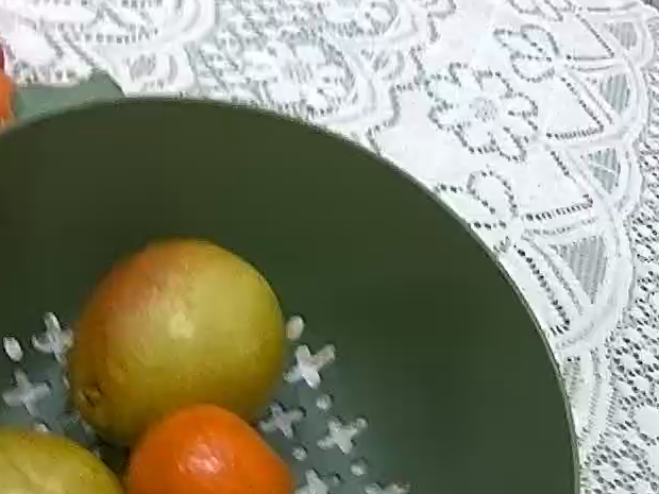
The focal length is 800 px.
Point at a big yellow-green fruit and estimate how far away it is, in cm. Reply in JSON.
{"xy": [181, 326], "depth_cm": 21.3}
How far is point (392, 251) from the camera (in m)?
0.244
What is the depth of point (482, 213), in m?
0.354
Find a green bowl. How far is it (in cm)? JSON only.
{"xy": [417, 340], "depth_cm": 25.3}
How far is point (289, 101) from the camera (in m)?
0.350
